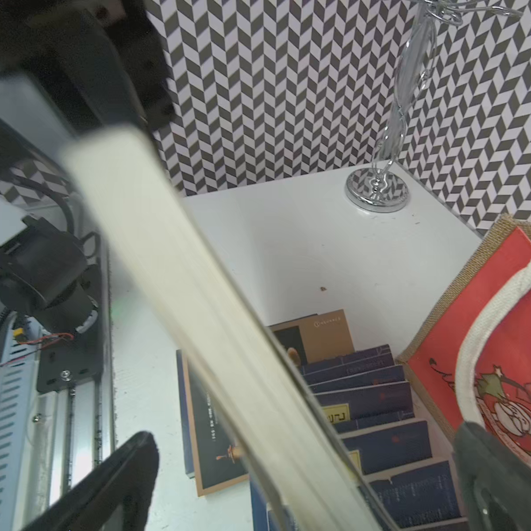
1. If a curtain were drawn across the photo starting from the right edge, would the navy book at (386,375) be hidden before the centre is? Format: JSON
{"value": "yes"}
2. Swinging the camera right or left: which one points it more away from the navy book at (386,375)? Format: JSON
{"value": "left"}
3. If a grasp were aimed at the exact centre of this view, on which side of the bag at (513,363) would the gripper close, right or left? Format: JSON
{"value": "left"}
